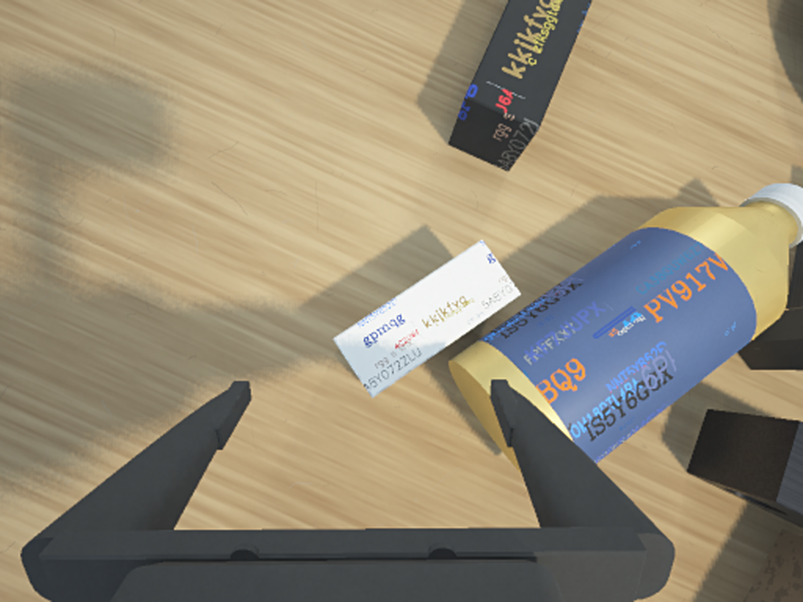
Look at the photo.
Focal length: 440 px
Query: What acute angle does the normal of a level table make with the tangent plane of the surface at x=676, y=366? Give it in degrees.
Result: 66°.
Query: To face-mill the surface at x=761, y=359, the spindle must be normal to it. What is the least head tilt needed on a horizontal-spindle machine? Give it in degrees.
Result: 0°.
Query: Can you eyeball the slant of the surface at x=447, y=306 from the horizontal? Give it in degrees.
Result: 0°.
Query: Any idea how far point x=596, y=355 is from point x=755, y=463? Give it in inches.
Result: 4 inches.
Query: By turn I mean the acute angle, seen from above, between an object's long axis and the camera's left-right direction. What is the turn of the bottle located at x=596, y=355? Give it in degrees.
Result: 34°.
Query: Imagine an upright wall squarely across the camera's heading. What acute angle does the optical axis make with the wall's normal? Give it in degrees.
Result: 81°.
